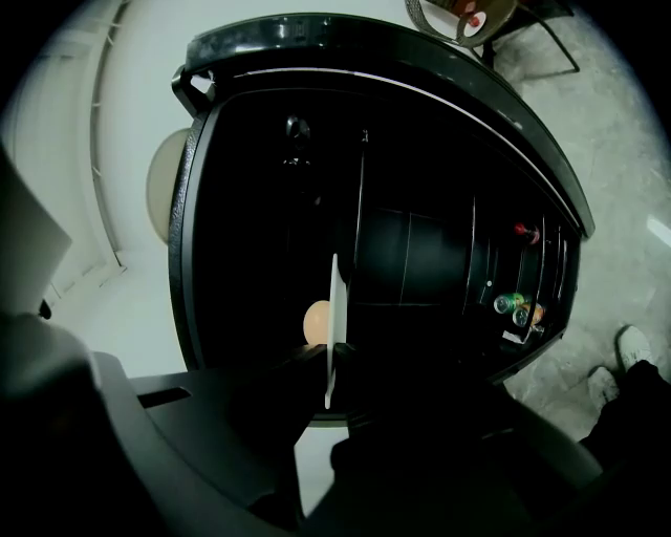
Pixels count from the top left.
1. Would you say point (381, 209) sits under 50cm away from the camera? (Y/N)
Y
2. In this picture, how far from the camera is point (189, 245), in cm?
10.8
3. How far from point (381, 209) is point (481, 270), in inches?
17.0
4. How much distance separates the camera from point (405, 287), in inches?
17.1
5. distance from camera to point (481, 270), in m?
0.443
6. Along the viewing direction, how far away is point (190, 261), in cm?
11.0
